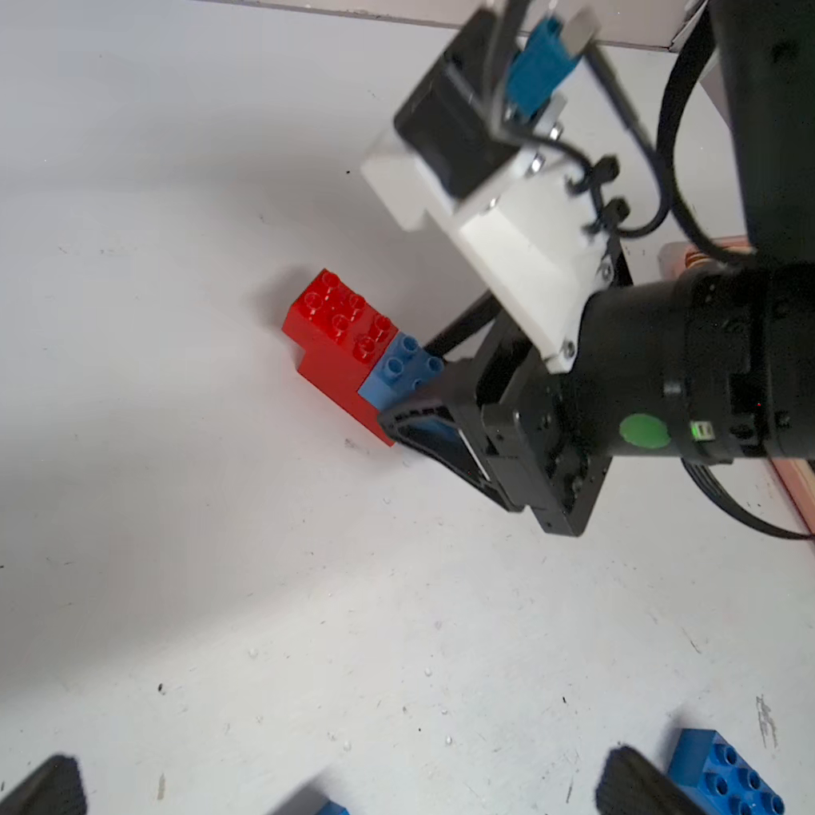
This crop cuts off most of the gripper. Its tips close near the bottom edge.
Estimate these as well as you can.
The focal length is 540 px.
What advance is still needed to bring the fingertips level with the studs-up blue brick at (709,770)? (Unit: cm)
It's 11.2 centimetres.
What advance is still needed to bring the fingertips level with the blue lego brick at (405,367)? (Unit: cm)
It's 19.3 centimetres.
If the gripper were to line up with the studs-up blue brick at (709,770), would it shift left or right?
Right, no doubt.
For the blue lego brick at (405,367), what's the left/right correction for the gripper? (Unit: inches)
Estimate: 1.3 inches right.
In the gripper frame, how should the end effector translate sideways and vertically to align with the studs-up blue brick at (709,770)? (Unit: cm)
You'd move 18.5 centimetres right and 15.6 centimetres down.
